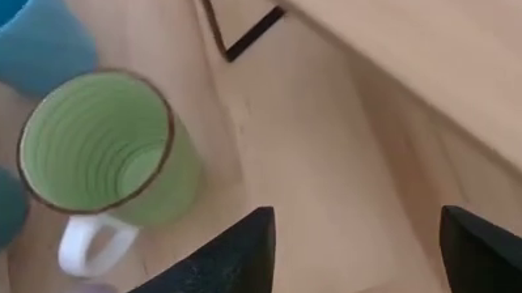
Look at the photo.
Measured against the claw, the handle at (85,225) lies left.
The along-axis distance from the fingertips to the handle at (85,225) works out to 110 mm.
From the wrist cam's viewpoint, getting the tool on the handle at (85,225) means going down.
